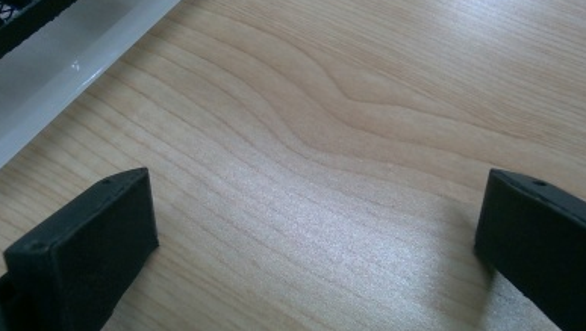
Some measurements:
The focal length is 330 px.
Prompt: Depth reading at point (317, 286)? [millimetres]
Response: 116 millimeters

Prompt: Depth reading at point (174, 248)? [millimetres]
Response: 120 millimeters

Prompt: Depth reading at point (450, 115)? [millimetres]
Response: 140 millimeters

